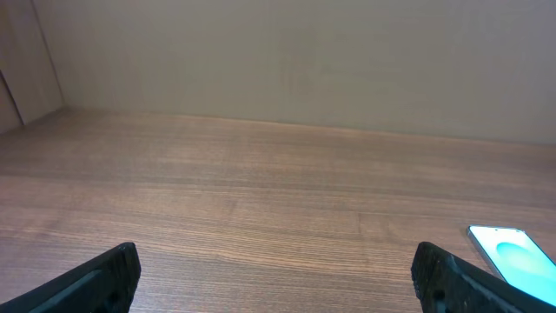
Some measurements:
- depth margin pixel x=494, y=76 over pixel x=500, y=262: 247 mm
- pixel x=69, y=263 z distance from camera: 291 mm
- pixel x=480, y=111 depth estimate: 595 mm
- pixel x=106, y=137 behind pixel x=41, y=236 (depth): 221 mm
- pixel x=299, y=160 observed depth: 496 mm
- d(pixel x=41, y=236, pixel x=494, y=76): 786 mm
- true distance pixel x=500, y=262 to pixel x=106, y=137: 644 mm
